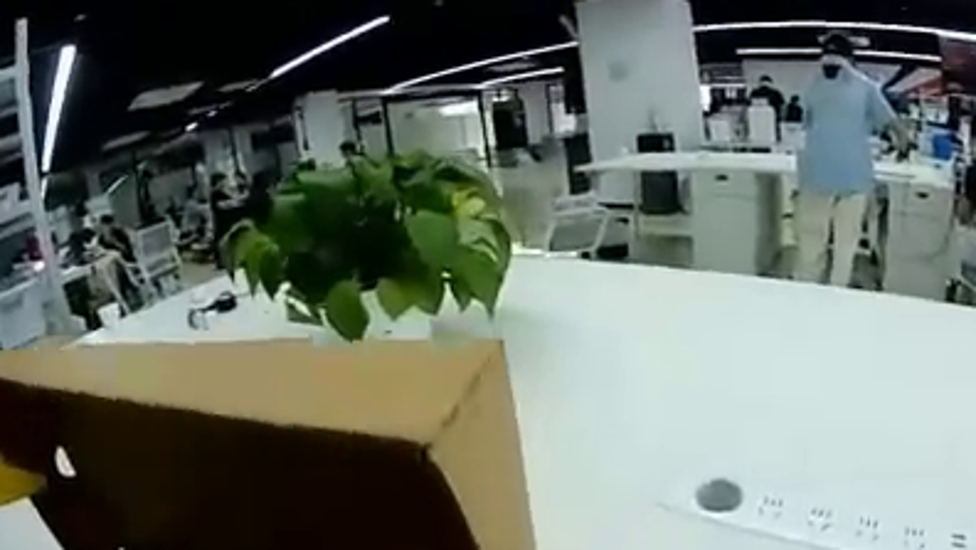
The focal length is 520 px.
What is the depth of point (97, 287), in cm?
402.4
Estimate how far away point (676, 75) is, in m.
4.627
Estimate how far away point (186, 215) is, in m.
4.873
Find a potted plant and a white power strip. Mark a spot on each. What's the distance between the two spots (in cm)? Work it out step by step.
Potted plant: at (370, 238), depth ≈ 54.6 cm
White power strip: at (846, 529), depth ≈ 31.3 cm
Gap across the image ≈ 47.8 cm
Depth gap = 54.6 − 31.3 = 23.3 cm
Total distance = √(gap across the image² + depth gap²) = √(47.8² + 23.3²) = 53.2 cm
